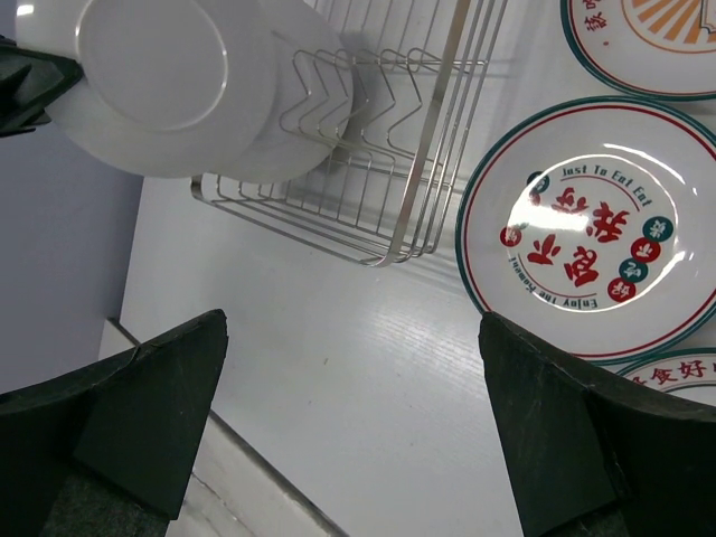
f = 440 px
The rack located at (371, 207) — how far ahead of the fingertips along the approach axis? A rough figure will do.
about 0.28 m
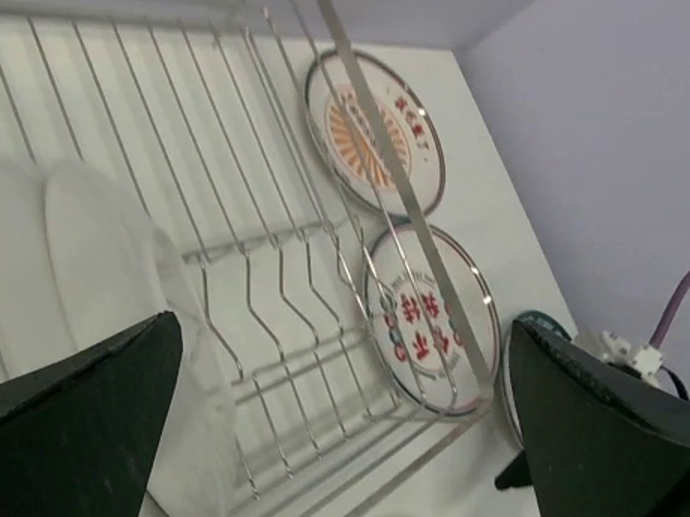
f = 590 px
The rack located at (134, 38) — how far ahead of the fingertips along the approach axis? A rough figure will do.
about 0.34 m
